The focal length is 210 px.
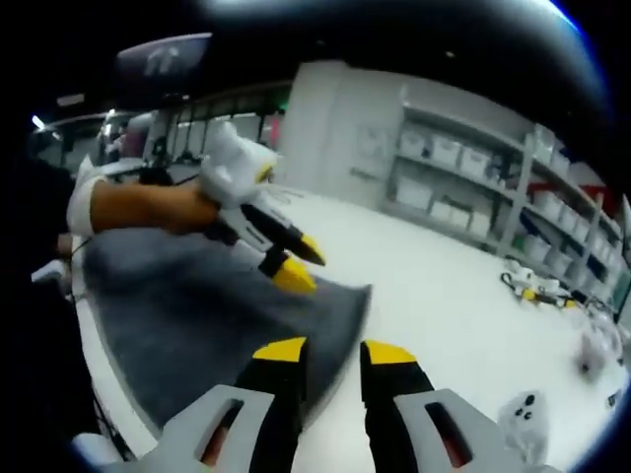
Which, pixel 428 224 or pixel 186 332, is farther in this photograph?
pixel 428 224

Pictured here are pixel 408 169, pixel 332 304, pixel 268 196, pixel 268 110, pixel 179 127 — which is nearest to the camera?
pixel 332 304

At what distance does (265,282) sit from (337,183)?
8.837ft

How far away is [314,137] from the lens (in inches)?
100.62

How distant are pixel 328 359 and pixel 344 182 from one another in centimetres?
278.2

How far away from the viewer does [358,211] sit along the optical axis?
3.375 feet

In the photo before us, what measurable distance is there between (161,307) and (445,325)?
42.0 centimetres

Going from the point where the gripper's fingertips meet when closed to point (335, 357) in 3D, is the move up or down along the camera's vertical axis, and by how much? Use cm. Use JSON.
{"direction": "down", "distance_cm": 6.3}

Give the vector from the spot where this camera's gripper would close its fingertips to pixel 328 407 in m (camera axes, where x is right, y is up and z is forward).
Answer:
(-0.011, -0.093, 0.022)

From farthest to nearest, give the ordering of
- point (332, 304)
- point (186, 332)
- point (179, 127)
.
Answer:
point (179, 127) → point (332, 304) → point (186, 332)

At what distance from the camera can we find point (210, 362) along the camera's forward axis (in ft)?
0.509

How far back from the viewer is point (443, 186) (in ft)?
7.513

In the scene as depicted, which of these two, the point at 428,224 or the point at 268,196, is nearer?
the point at 268,196

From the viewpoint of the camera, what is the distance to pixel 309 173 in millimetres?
2729

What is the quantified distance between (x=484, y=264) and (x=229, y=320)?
2.957 feet

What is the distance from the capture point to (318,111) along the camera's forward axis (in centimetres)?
242.6

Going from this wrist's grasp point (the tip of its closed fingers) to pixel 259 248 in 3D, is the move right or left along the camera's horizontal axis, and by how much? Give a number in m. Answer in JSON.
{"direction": "left", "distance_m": 0.081}

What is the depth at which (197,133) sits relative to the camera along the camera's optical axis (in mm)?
3949

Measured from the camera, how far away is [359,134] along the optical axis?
2517 millimetres

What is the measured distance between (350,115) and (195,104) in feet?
14.549

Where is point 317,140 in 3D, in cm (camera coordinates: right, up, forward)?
(-14.1, 141.0, 255.3)

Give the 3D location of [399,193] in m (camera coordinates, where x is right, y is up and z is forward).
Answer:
(0.804, 0.587, 2.218)

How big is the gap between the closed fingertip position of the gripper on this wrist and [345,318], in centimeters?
14.0

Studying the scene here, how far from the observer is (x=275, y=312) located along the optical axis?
245 mm

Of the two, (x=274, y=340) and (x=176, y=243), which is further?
(x=176, y=243)

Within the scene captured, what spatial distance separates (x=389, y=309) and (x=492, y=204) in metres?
2.748

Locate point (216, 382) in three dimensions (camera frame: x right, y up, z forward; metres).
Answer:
(-0.100, -0.123, 0.137)
